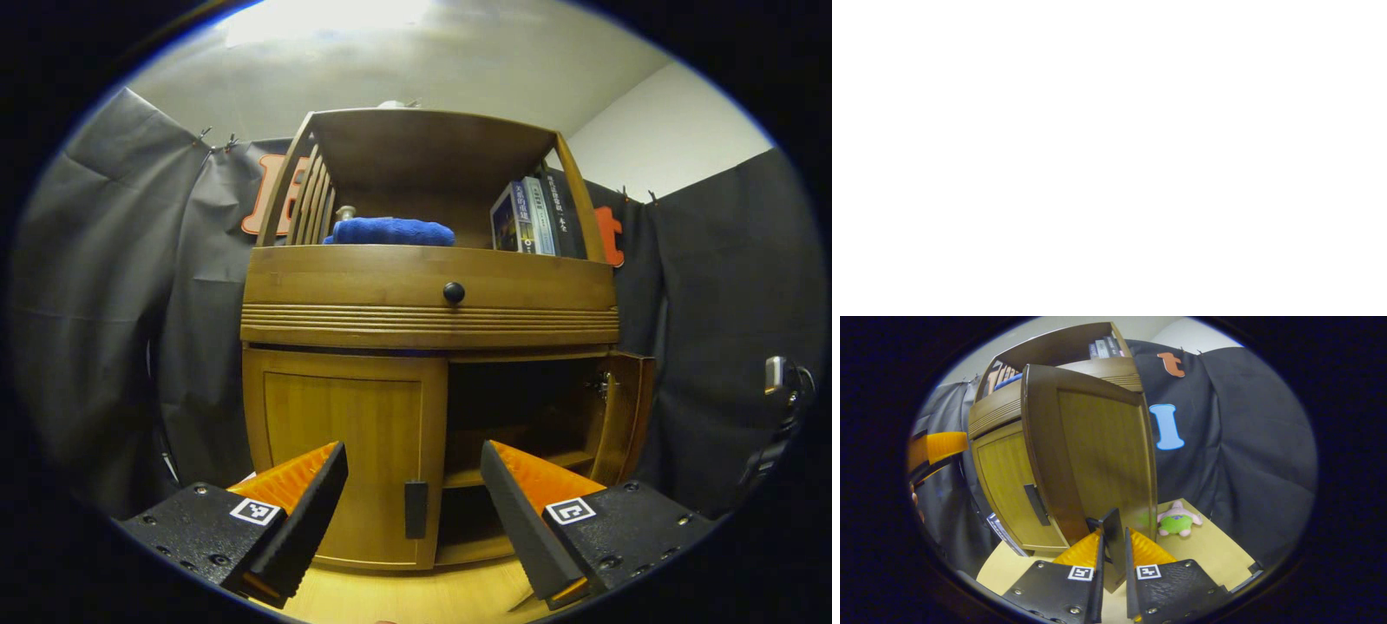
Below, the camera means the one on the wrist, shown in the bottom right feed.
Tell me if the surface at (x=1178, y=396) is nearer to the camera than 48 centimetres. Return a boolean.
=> False
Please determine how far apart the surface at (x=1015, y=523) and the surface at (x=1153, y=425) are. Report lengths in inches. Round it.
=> 33 inches.
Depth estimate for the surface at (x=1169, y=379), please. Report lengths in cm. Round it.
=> 64 centimetres.
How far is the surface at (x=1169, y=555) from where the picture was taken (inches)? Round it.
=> 3 inches.
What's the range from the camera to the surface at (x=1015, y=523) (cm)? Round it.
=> 35 centimetres.
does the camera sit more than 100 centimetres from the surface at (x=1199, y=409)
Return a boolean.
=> False
